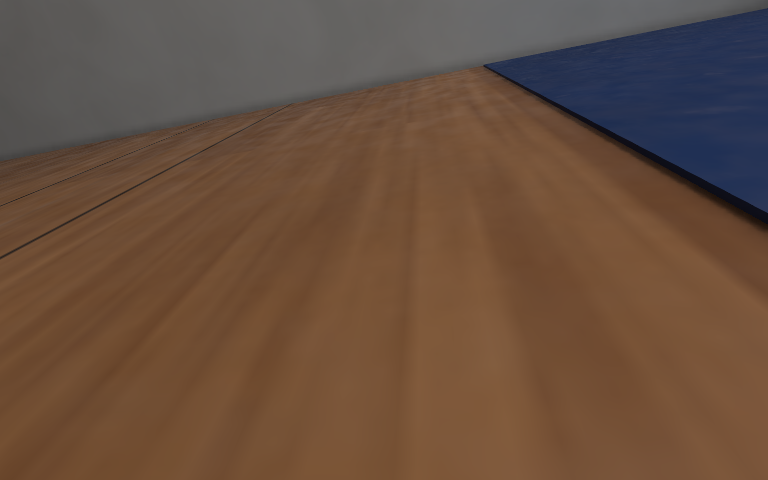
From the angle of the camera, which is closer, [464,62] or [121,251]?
[121,251]

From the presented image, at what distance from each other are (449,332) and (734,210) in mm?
198

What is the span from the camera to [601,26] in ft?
3.599

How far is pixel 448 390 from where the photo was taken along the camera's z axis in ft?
0.482

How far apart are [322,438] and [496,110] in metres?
0.561

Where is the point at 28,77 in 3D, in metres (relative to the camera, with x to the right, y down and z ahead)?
(-1.360, -0.622, 1.353)

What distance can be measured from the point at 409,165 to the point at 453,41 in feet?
3.122

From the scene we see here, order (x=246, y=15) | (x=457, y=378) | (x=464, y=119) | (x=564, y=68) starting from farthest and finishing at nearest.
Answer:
(x=246, y=15) > (x=564, y=68) > (x=464, y=119) > (x=457, y=378)

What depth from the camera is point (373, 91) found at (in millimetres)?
1142

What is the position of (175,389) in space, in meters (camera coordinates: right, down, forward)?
(-0.104, 0.075, 0.177)

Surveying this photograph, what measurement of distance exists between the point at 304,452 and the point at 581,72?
0.792m

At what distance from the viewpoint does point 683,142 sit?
301mm

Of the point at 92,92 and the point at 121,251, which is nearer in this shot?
the point at 121,251

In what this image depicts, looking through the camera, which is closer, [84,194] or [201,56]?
[84,194]

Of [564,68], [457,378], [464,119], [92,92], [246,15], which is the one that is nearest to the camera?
[457,378]

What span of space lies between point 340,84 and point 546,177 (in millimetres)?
1108

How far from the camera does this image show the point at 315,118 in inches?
34.42

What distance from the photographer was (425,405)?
0.143 metres

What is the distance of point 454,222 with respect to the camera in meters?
0.272

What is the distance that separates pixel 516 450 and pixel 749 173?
25.7cm

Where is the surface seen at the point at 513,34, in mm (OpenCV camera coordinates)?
(414, -657, 1130)

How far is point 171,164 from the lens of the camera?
0.708 meters

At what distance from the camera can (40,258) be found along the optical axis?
1.243 ft
